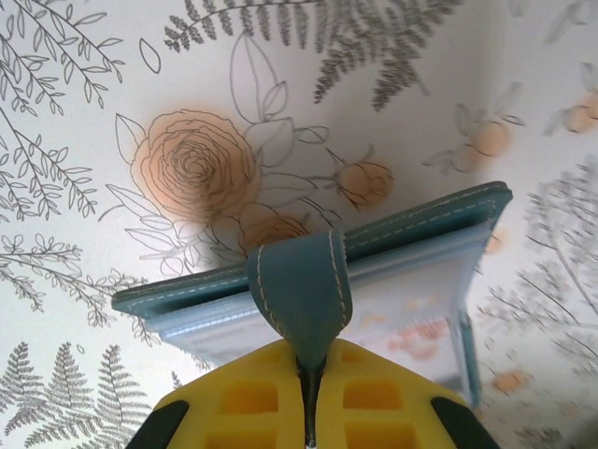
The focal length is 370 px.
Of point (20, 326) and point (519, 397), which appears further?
point (519, 397)

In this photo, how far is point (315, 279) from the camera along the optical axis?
3.29 inches

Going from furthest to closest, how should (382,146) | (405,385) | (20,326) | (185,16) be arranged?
(20,326), (382,146), (185,16), (405,385)

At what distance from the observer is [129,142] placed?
0.116m

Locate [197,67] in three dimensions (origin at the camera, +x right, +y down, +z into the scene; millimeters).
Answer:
(-31, -46, 107)

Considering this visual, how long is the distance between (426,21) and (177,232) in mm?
106

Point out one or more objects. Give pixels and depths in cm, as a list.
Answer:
- table (85, 140): 11.5 cm

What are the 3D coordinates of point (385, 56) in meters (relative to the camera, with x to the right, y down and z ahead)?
(0.025, -0.050, 0.108)

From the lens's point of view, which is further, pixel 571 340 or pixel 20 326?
pixel 571 340

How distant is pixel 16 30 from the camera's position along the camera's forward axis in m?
0.100

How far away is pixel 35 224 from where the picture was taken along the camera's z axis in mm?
128

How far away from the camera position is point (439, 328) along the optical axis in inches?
5.76

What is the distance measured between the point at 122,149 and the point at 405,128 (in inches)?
3.63

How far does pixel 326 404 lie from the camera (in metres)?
0.063

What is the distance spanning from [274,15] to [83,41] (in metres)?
0.055

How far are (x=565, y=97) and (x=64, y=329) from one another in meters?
0.208

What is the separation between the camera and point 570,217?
0.139 m

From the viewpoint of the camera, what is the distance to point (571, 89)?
0.116 m
